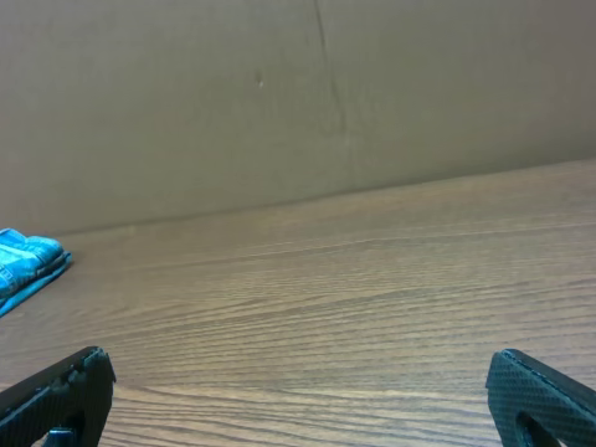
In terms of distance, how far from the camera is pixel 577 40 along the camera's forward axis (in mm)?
473

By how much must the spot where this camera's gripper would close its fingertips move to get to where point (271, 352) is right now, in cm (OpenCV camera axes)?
(-2.5, 8.4, 27.6)

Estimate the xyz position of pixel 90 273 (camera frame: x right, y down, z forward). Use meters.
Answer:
(-0.327, 0.079, 0.631)

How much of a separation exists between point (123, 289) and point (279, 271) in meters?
0.231

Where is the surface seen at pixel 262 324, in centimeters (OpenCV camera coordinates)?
(-3.6, 10.3, 40.9)

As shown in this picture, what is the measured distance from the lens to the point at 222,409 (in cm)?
32.7

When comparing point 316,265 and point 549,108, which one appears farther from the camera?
point 549,108

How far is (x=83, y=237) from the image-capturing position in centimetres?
79.2

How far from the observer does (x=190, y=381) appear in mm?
364

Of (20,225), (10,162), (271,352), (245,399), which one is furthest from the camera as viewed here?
(20,225)

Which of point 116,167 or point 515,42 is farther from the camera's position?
point 116,167

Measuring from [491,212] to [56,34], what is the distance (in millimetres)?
665

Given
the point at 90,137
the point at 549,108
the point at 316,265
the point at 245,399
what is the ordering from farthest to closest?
the point at 90,137 > the point at 549,108 > the point at 316,265 > the point at 245,399

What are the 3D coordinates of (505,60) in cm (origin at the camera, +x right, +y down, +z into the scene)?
(26.1, -20.5, 50.0)

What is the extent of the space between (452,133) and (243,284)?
35.4 centimetres

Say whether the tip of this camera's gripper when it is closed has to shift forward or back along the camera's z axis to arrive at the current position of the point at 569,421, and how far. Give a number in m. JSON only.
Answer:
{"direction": "back", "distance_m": 0.027}

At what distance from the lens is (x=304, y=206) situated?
64.3 cm

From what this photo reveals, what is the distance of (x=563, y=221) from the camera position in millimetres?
428

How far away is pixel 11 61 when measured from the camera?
2.110 feet

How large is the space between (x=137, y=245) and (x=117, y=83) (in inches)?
10.30

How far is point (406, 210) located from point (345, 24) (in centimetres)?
25.3

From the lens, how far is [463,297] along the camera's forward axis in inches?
14.45

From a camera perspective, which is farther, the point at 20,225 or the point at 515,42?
the point at 20,225

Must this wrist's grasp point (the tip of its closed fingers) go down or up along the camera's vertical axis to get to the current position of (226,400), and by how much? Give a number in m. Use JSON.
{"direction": "down", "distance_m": 0.113}

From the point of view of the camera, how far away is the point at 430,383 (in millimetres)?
297

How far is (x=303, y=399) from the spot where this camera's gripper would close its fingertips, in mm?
243

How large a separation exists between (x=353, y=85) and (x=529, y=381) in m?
0.522
